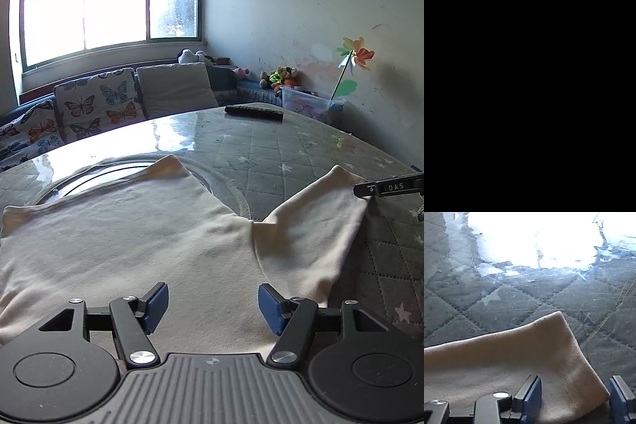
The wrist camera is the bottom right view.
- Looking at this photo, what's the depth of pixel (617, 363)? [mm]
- 184 millimetres.
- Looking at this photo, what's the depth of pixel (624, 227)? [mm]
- 348 millimetres.
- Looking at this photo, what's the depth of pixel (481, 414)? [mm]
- 85 millimetres.
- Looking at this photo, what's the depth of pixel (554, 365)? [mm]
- 165 millimetres.
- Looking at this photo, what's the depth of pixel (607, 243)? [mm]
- 316 millimetres.
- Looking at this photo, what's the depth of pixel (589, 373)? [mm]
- 148 millimetres.
